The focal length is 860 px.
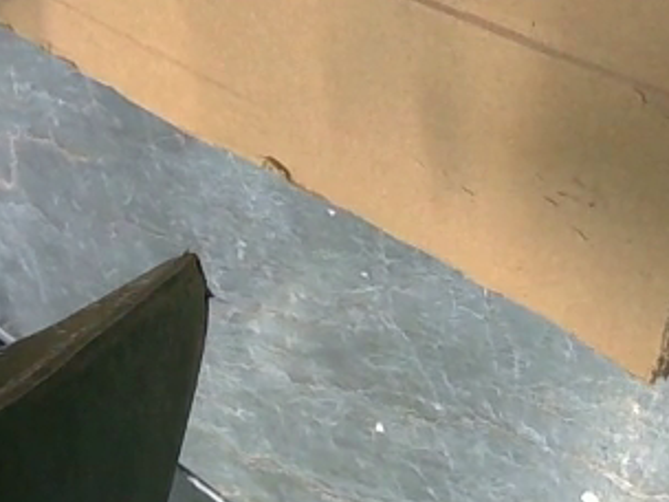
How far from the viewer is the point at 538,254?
0.157m

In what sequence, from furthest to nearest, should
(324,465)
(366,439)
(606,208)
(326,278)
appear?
(324,465) > (366,439) > (326,278) > (606,208)

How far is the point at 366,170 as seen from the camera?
180 millimetres

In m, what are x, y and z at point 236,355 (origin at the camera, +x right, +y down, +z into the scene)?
(-0.044, 0.048, 0.418)

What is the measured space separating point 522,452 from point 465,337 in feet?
0.152

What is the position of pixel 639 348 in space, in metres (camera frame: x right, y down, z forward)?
(0.055, 0.018, 0.152)

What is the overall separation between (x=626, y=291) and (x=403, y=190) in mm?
50

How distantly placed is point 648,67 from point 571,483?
0.207m

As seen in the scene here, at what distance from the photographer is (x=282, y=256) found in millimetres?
356

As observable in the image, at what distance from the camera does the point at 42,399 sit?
0.097 meters

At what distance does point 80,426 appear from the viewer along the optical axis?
0.106 m

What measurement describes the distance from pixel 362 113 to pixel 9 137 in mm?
369

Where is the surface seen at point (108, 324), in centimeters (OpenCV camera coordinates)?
(-2.8, 0.9, 11.6)

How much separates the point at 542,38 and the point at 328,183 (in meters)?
0.072

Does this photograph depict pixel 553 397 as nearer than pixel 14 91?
Yes

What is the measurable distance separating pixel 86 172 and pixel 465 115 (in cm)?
32.8

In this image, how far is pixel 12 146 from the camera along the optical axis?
49.5 centimetres

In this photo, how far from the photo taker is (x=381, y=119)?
0.553 ft

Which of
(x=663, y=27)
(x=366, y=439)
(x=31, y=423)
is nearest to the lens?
(x=31, y=423)

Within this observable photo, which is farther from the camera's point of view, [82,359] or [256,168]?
[256,168]

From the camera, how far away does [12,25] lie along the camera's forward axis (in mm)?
275

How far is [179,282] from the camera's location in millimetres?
140

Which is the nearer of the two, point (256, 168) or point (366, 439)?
point (256, 168)
